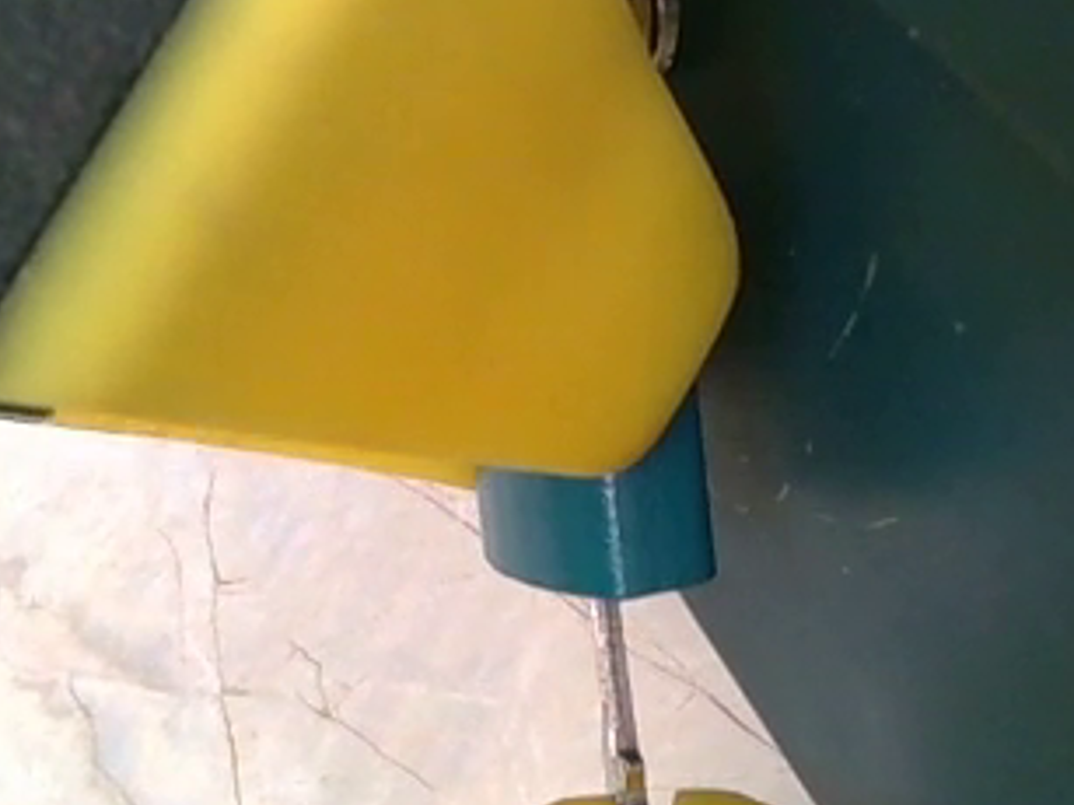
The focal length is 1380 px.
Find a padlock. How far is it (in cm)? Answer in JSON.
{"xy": [592, 530], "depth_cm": 8.2}
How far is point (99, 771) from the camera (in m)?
0.168
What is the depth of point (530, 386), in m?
0.066
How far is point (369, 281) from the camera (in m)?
0.055
